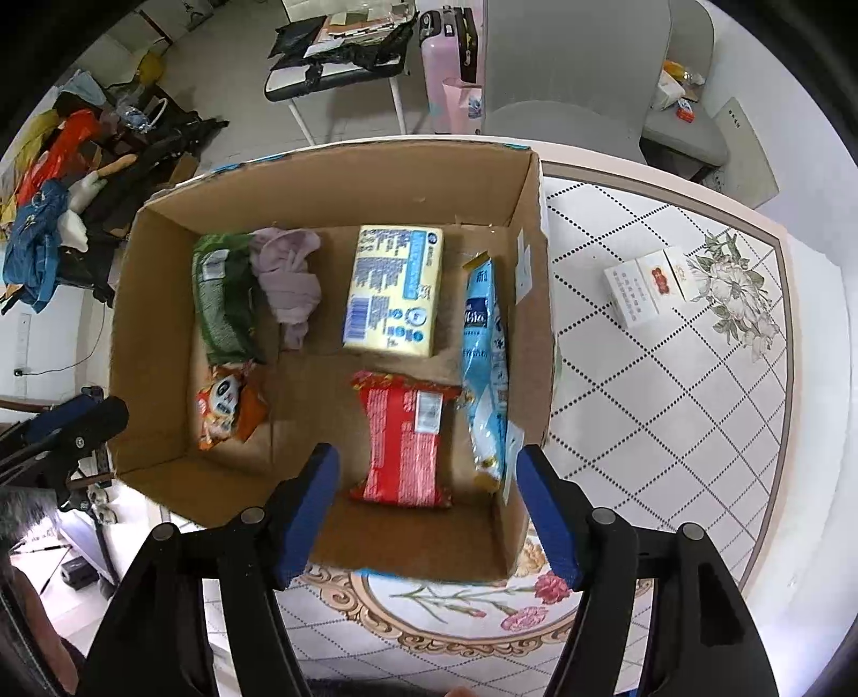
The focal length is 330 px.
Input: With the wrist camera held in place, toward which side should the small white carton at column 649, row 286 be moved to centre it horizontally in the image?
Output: left
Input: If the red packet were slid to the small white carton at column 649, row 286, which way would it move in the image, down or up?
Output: up
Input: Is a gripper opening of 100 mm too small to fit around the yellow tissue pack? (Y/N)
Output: N.
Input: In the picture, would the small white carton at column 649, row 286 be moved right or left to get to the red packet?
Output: left
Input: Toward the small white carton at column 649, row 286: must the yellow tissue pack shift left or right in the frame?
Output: right
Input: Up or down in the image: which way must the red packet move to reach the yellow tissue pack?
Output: up
